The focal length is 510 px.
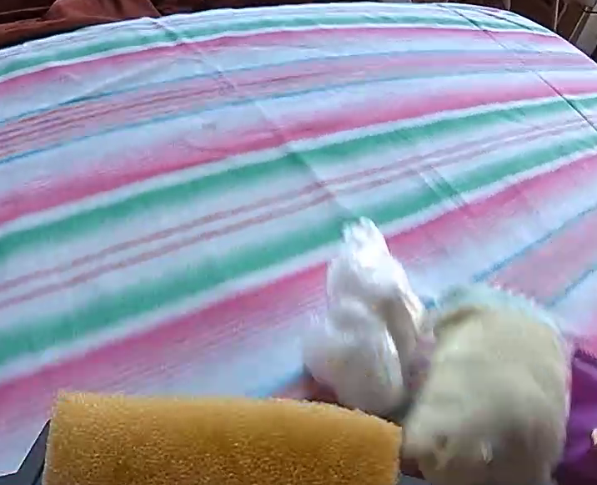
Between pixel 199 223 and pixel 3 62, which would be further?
pixel 3 62

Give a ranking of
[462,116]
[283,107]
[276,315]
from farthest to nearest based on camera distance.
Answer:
[462,116]
[283,107]
[276,315]

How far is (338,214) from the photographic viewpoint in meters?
0.236

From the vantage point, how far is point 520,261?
0.253m

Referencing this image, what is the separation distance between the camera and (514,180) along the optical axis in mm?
302

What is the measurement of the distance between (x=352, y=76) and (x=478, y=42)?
207 millimetres

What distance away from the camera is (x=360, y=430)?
0.088 meters

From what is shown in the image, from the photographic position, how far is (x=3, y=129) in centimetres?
21.9

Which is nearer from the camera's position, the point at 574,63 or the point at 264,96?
the point at 264,96

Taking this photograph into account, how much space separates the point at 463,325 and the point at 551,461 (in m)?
0.057

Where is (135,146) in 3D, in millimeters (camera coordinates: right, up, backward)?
(-76, 47, -232)

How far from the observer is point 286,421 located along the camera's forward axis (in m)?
0.089

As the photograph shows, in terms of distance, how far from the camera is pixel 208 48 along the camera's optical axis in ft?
1.009

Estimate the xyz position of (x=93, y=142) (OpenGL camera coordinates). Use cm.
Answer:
(-9.6, 4.9, -22.7)

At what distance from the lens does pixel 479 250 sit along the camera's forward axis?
0.248 metres

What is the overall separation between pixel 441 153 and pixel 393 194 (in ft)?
0.206

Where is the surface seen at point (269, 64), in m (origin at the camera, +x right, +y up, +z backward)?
(-0.015, 0.112, -0.311)

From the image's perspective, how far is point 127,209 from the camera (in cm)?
20.5

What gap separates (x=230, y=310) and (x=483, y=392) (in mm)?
94

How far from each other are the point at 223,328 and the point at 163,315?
2.2cm

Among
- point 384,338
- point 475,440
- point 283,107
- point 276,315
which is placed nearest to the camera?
point 475,440

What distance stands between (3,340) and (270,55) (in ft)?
0.800

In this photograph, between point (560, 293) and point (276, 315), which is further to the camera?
point (560, 293)
